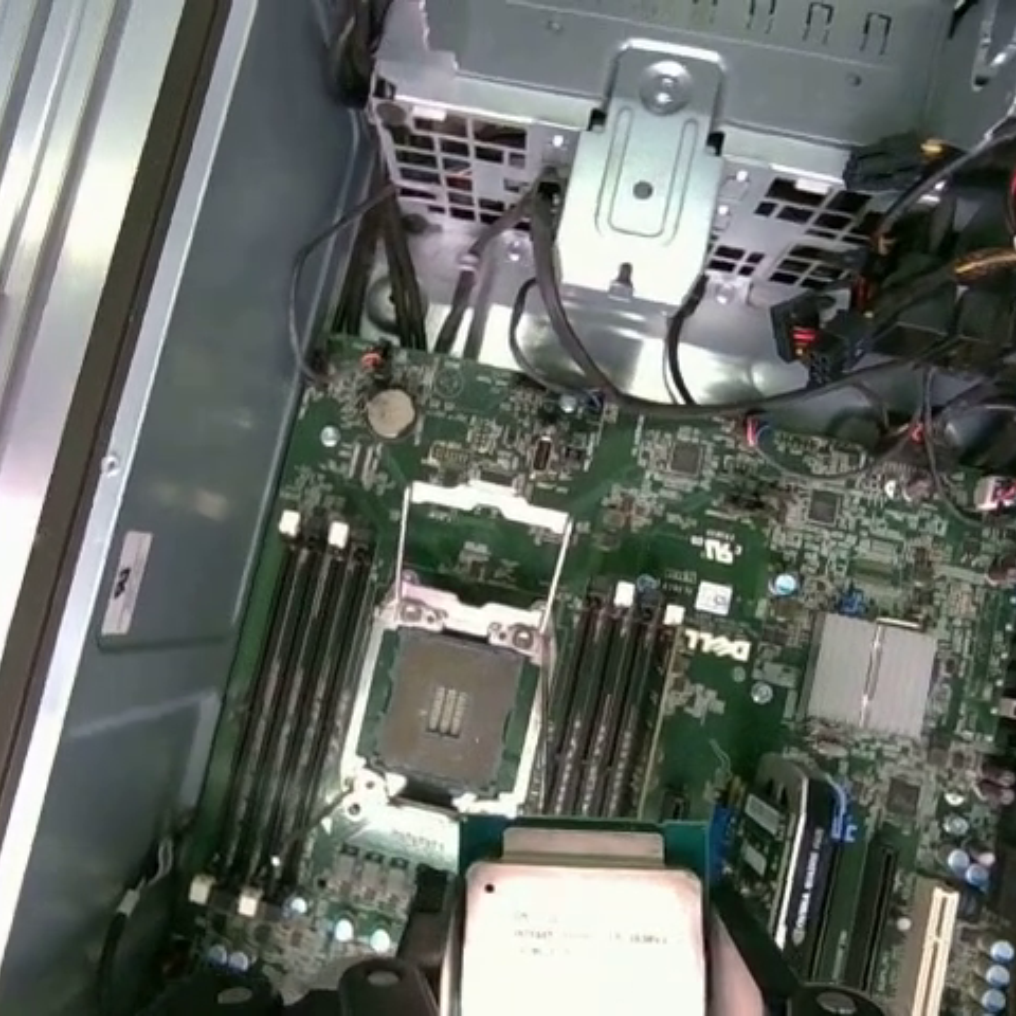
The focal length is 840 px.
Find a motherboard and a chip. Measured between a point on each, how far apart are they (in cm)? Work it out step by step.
Motherboard: pixel (536, 602), depth: about 34.0 cm
Chip: pixel (456, 686), depth: about 33.8 cm
Gap across the image: about 4.7 cm
Depth gap = 34.0 - 33.8 = 0.2 cm
Straight-line distance = sqrt(gap across the image^2 + depth gap^2) = sqrt(4.7^2 + 0.2^2) = 4.7 cm
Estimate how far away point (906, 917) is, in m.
0.324
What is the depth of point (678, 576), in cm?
34.0
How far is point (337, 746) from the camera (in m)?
0.341
